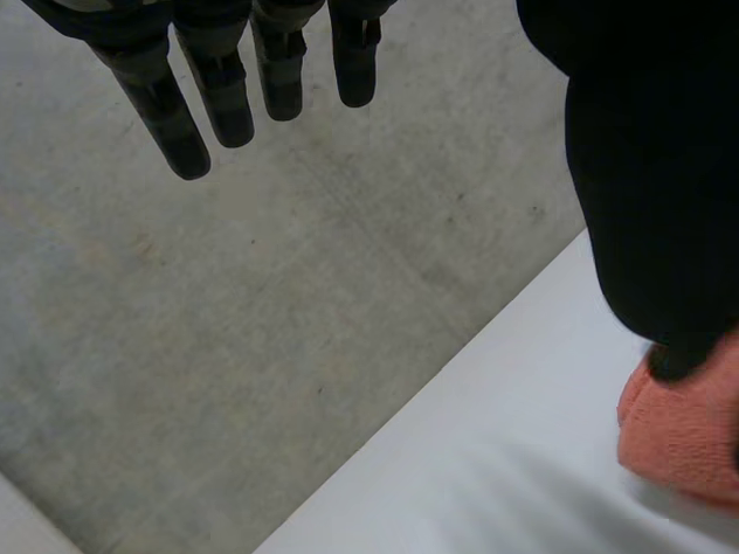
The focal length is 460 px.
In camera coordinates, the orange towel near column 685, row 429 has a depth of 21.2 cm.
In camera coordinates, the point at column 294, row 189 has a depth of 65.0 cm.
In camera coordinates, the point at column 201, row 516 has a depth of 61.9 cm.
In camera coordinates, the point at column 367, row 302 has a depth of 66.0 cm.
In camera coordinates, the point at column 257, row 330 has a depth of 63.7 cm.
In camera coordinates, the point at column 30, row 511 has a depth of 56.9 cm.
